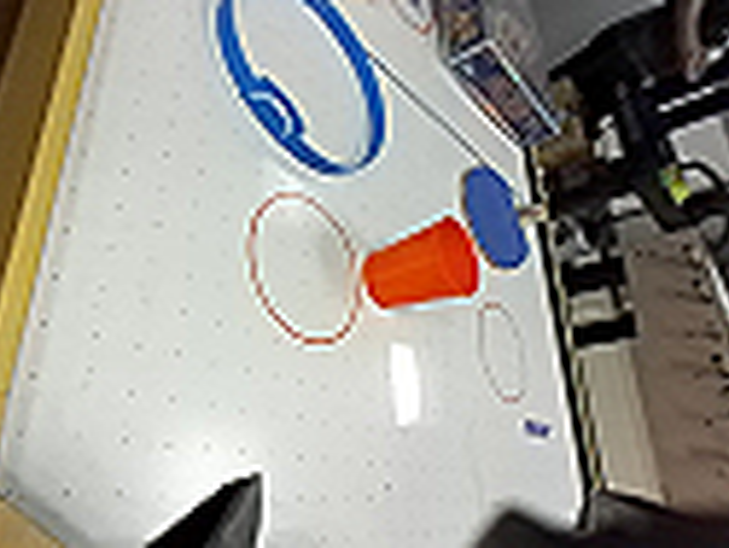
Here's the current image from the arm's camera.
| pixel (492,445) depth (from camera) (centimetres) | 57.4 |
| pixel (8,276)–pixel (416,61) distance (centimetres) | 59.4 |
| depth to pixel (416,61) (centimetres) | 70.3 |
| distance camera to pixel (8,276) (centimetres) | 23.4 |
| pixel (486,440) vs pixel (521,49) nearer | pixel (486,440) |
